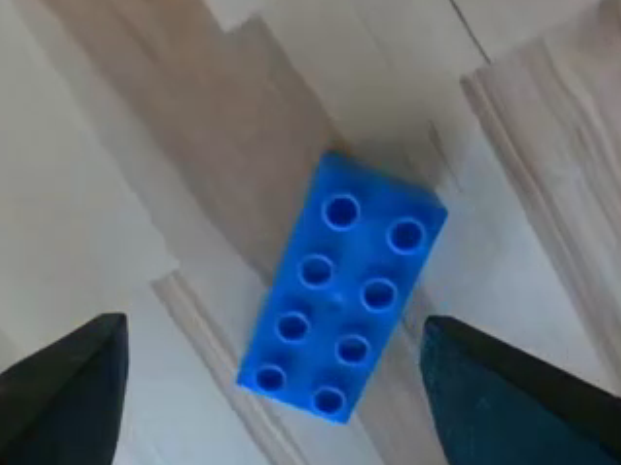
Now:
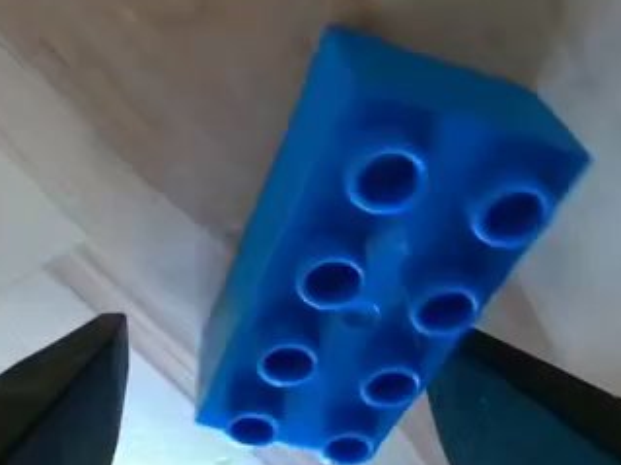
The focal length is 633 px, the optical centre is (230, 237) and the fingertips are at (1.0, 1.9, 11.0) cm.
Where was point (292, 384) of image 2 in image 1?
[295, 343]
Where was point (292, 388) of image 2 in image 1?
[295, 347]
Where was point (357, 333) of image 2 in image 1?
[332, 311]
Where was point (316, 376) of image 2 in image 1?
[309, 340]
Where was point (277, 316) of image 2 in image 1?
[287, 297]
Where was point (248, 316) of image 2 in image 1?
[269, 299]
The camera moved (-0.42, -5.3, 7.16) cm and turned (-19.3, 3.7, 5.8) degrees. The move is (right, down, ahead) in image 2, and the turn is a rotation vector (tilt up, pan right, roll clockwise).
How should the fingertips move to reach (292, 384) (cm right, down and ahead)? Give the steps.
Match in image 1: (295, 343)
Lens distortion: small
With the camera's turn undone = (295, 343) rotated by (19.3, -3.7, -5.8) degrees = (253, 123)
Shift in y = 123 - 384 = -261 px
Pixels from centre = 123 - 237 = -114 px
Depth = (focal length * move down - pixels from centre * move ahead) / shift = (633 * (-5.3) - (-114) * 7.16) / (-261) = (-3354.9 - (-816.24)) / (-261) = -2538.66 / (-261) = 9.7 cm
Right of the camera = (x - centre x) * depth / focal length = (292 - 230) * 9.7 / 633 = 1.0 cm
Down from the camera = (y - centre y) * depth / focal length = (384 - 237) * 9.7 / 633 = 2.3 cm
Offset = (right, down, depth) - fingertips = (1.0, 2.3, 9.7) - (1.0, 1.9, 11.0) = (0.0, 0.4, -1.3) cm
Between the fingers? yes
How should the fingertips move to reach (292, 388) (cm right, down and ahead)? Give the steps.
Match in image 1: (295, 347)
Lens distortion: small
With the camera's turn undone = (295, 347) rotated by (19.3, -3.7, -5.8) degrees = (253, 127)
Shift in y = 127 - 388 = -261 px
Pixels from centre = 127 - 237 = -110 px
Depth = (focal length * move down - pixels from centre * move ahead) / shift = (633 * (-5.3) - (-110) * 7.16) / (-261) = (-3354.9 - (-787.6)) / (-261) = -2567.3 / (-261) = 9.8 cm
Right of the camera = (x - centre x) * depth / focal length = (292 - 230) * 9.8 / 633 = 1.0 cm
Down from the camera = (y - centre y) * depth / focal length = (388 - 237) * 9.8 / 633 = 2.3 cm
Offset = (right, down, depth) - fingertips = (1.0, 2.3, 9.8) - (1.0, 1.9, 11.0) = (0.0, 0.4, -1.2) cm
Between the fingers? yes
